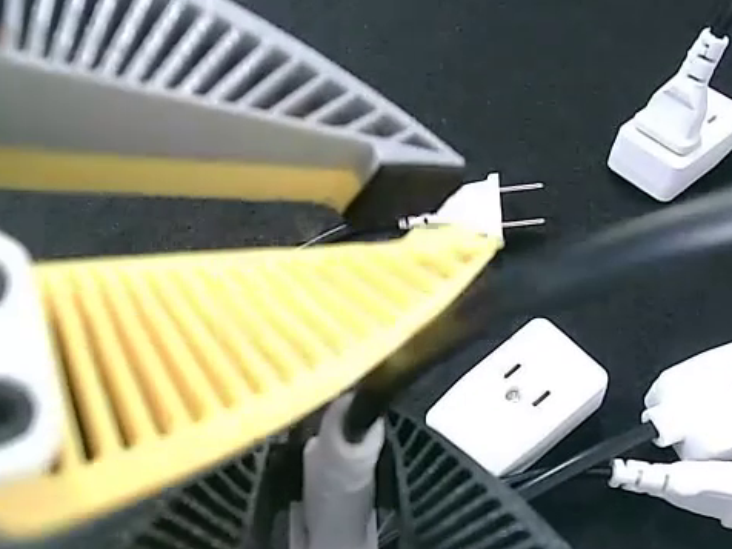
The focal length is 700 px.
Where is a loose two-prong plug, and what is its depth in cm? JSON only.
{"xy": [714, 486], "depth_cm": 18.9}
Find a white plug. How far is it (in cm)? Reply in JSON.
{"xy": [334, 502], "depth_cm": 10.9}
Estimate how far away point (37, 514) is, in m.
0.06
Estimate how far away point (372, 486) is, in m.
0.11
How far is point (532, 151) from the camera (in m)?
0.28
